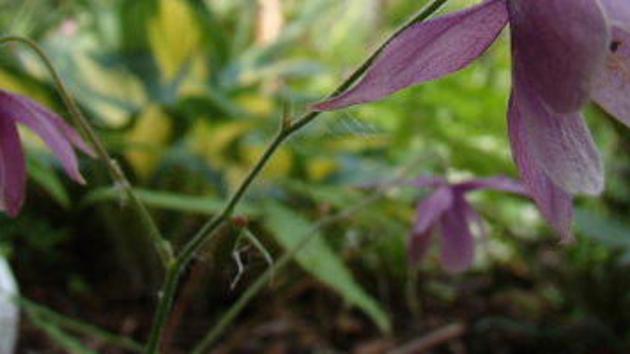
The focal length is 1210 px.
Operator: So how far away from us is the green leaf at (321, 259) in this picture?
Robot: roughly 0.287 meters
Operator: What's the camera's distance to the pink columbine flower at (584, 22)?
Robot: roughly 0.160 meters
